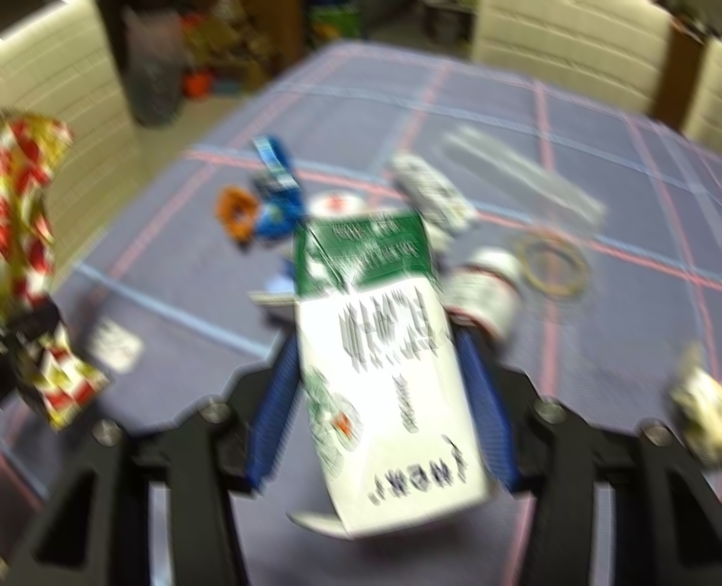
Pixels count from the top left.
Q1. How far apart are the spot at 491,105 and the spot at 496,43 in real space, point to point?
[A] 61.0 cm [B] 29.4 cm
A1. [B] 29.4 cm

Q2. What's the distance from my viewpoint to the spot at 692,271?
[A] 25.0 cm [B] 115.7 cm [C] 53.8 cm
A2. [A] 25.0 cm

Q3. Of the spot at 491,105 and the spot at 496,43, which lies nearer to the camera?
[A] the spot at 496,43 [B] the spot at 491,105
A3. [B] the spot at 491,105

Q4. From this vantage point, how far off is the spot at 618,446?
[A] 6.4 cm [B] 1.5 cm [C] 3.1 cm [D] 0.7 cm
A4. [A] 6.4 cm

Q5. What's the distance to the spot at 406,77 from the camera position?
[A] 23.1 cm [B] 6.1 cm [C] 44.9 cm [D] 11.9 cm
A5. [C] 44.9 cm

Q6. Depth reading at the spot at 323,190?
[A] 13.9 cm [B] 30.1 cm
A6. [B] 30.1 cm

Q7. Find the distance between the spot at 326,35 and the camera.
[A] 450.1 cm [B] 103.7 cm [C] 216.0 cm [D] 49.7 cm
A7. [C] 216.0 cm

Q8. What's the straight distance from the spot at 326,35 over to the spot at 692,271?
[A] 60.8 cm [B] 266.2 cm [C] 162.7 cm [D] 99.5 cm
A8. [B] 266.2 cm

